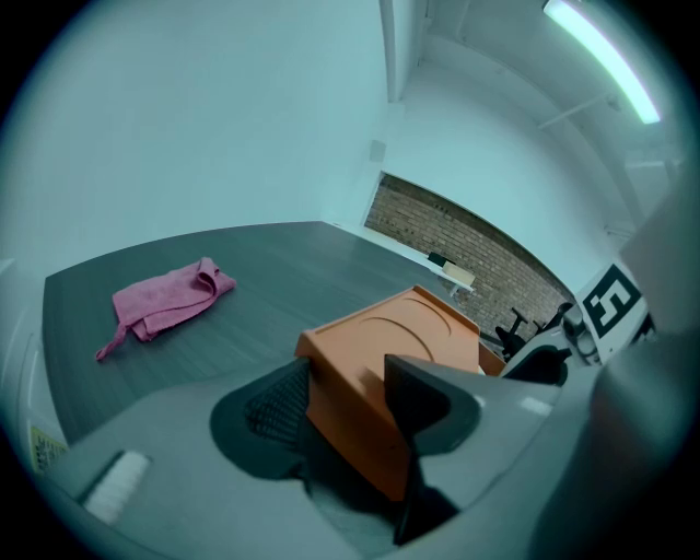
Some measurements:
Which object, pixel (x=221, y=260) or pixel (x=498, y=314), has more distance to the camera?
pixel (x=498, y=314)
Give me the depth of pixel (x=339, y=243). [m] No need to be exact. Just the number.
0.68
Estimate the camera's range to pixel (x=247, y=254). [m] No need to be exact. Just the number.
0.33
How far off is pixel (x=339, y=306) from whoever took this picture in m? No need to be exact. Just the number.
0.28
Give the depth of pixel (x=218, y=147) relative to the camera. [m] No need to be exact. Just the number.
0.27
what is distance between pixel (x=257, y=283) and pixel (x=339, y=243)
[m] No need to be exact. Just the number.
0.47
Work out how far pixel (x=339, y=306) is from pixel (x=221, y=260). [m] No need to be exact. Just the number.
0.24
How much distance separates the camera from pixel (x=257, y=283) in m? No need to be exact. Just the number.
0.25
